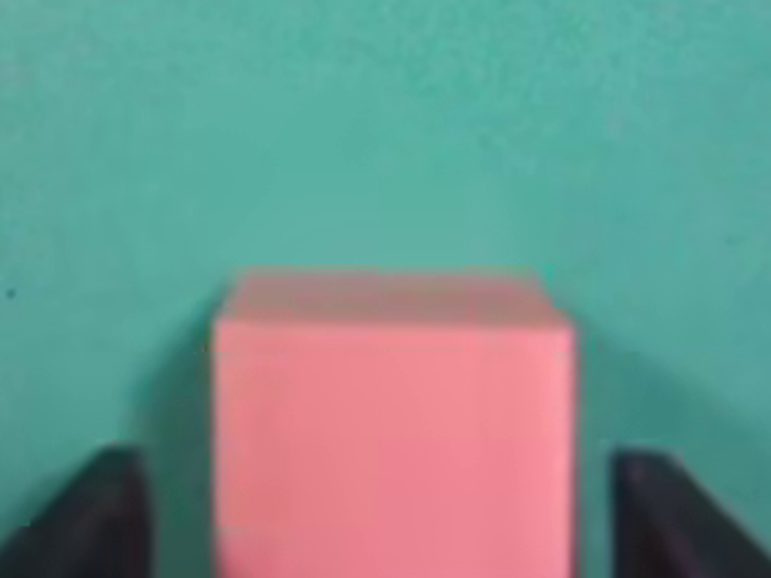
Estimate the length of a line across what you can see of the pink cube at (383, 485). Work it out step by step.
True size ~ 3.2 cm
Edge pixels: (211, 485), (576, 485)
Size in pixels = 576 - 211 = 365 px
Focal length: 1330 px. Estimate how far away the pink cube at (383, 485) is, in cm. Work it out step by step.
Distance = focal length * true size / size in pixels = 1330 * 3.2 / 365 = 11.7 cm
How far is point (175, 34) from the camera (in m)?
0.14
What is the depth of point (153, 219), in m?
0.15
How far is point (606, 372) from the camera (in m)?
0.15
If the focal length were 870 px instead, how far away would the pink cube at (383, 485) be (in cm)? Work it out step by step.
Distance = focal length * true size / size in pixels = 870 * 3.2 / 365 = 7.6 cm
